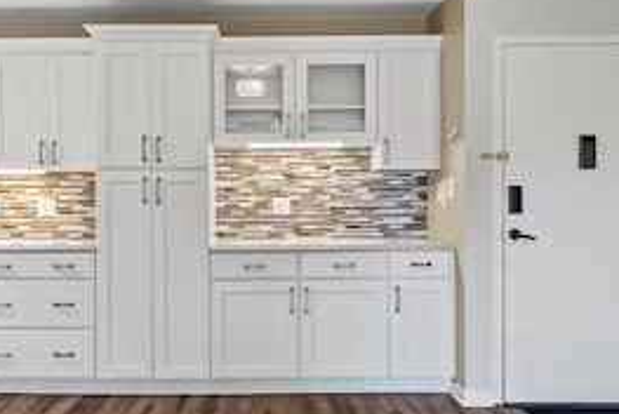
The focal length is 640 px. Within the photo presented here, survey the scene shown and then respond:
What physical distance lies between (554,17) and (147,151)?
8.25 ft

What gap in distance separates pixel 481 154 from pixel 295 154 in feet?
4.18

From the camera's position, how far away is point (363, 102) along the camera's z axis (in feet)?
13.8

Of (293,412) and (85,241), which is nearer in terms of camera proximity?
(293,412)

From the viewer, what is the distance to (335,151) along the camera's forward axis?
447 cm

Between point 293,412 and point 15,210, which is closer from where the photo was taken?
point 293,412

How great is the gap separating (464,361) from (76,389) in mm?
2374

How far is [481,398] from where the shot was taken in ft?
12.3

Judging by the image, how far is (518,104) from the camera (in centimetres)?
377

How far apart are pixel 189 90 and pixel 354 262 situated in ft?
4.82

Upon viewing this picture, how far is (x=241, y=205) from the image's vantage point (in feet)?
14.5

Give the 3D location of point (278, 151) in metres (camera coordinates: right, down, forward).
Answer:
(-0.23, -0.39, 4.42)

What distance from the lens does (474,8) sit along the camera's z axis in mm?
3773

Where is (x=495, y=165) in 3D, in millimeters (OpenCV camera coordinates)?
(1049, -238, 3778)

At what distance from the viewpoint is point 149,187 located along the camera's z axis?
3.84 meters

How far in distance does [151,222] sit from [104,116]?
72 centimetres

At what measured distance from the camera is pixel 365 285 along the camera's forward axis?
395 cm

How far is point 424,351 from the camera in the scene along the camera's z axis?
3.97m

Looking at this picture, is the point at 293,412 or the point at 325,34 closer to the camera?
the point at 293,412

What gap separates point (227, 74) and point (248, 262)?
125 centimetres

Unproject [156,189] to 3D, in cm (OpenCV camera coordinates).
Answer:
(-96, -11, 384)
